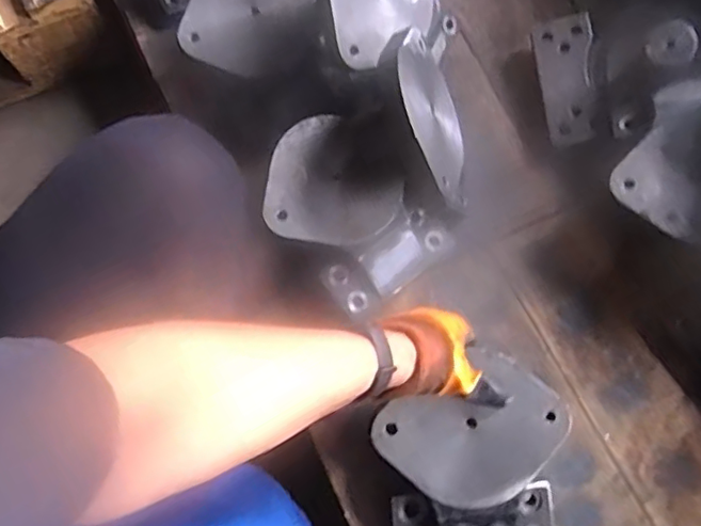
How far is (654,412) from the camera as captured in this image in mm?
613

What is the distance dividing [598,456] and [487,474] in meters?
0.145

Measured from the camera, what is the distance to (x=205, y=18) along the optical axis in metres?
0.661

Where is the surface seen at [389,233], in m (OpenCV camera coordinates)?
(0.040, -0.031, 0.624)

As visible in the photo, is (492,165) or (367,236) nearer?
(367,236)

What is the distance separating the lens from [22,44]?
30.58 inches

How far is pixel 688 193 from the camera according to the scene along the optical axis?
1.924 ft

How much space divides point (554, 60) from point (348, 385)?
1.608ft

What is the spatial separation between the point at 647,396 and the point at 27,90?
0.881 meters

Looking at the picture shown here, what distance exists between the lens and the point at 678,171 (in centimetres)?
59.2

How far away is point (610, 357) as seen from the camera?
636 millimetres

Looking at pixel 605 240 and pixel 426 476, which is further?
pixel 605 240

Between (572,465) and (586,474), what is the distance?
0.015 meters

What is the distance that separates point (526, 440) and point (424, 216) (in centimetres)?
26.1

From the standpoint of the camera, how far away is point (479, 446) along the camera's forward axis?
53.9 cm

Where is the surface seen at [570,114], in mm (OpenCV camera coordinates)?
(248, -167, 687)

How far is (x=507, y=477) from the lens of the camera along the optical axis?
53.5 cm

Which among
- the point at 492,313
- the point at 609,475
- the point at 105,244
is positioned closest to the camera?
the point at 105,244

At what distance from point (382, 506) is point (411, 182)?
319 millimetres

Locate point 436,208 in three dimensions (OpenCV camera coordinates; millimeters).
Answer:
(95, -60, 672)

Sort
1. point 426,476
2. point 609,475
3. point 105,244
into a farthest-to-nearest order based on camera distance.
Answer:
point 609,475
point 426,476
point 105,244

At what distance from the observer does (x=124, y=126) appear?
34.0cm

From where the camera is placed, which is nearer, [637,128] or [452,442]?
[452,442]
